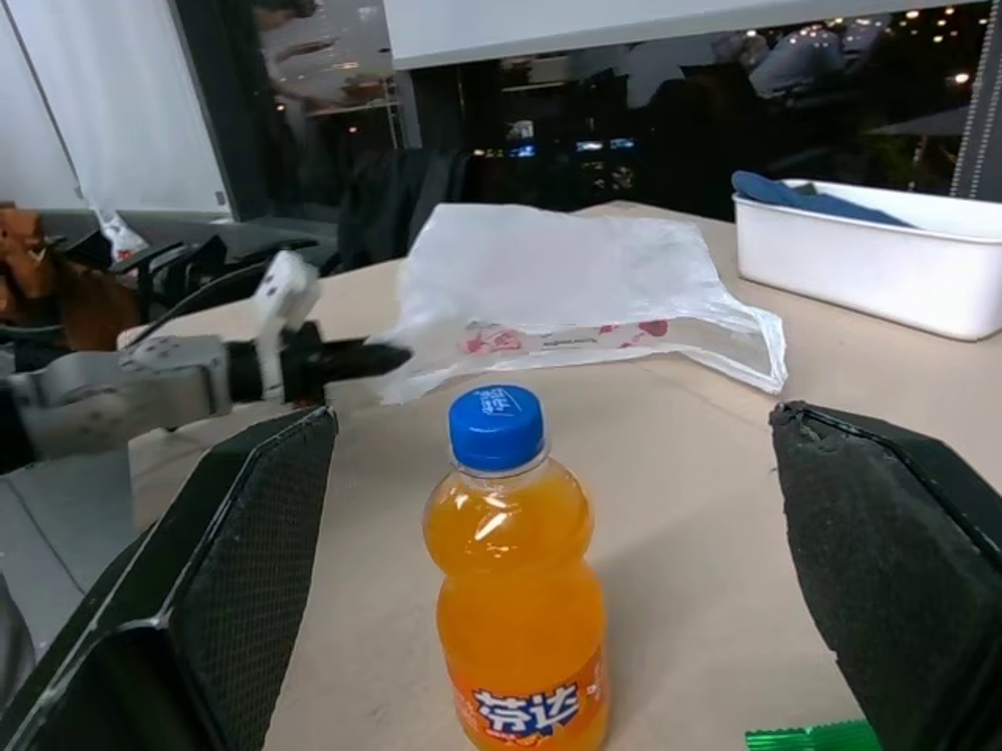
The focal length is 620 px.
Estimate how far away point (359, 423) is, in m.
0.469
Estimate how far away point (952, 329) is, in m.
0.471
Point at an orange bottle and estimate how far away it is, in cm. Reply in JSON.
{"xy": [511, 579], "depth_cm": 18.4}
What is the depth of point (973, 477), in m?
0.067
